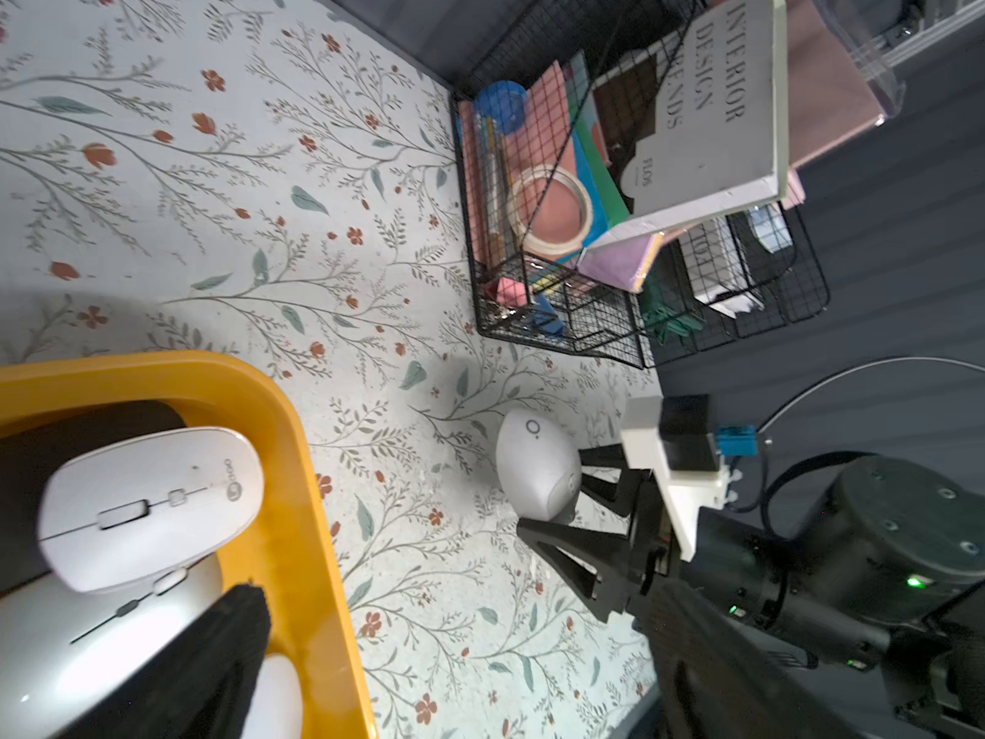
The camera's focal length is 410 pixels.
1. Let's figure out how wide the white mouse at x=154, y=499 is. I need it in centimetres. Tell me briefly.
The physical width of the white mouse at x=154, y=499 comes out to 5.7 cm.
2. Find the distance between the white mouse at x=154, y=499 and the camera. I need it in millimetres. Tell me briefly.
Seen from the camera, the white mouse at x=154, y=499 lies at a depth of 179 mm.
